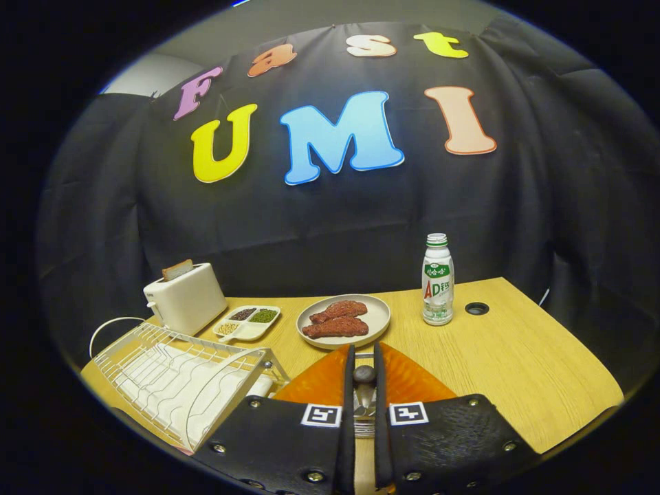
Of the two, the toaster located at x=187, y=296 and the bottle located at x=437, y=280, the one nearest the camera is the bottle.
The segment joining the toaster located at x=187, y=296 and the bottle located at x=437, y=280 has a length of 56.8 centimetres.
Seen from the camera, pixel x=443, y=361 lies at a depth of 27.9 centimetres.
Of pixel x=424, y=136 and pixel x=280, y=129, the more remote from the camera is pixel x=280, y=129.
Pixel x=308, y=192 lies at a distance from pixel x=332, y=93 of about 38.1 centimetres.
